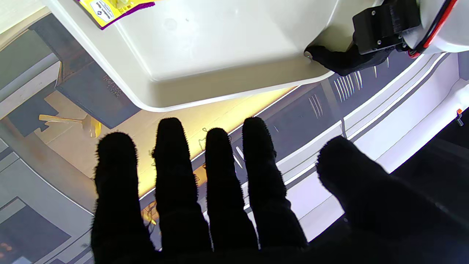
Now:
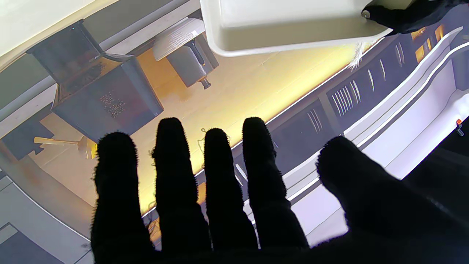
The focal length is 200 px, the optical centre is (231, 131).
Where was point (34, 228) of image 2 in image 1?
[42, 202]
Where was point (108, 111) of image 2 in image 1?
[111, 90]
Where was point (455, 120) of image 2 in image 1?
[455, 109]
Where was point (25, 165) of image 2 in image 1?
[30, 141]
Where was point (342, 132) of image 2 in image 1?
[342, 118]
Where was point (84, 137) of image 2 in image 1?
[88, 115]
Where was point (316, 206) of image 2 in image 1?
[313, 189]
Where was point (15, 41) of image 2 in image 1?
[17, 16]
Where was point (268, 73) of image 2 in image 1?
hidden
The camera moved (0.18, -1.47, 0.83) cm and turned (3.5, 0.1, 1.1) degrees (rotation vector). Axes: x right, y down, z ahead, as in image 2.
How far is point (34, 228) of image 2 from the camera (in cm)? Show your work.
In image 1: (42, 202)
Lens distortion: small
With the camera's turn undone = (42, 202) rotated by (-3.5, -0.1, -1.1) degrees = (38, 220)
Disparity in y = 220 − 228 = -8 px, too small to triangulate
Depth by eye ≈ 46.7 cm
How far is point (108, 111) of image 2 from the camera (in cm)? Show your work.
In image 1: (111, 90)
Lens distortion: small
With the camera's turn undone = (111, 90) rotated by (-3.5, -0.1, -1.1) degrees = (111, 105)
Disparity in y = 105 − 111 = -6 px, too small to triangulate
Depth by eye ≈ 46.2 cm
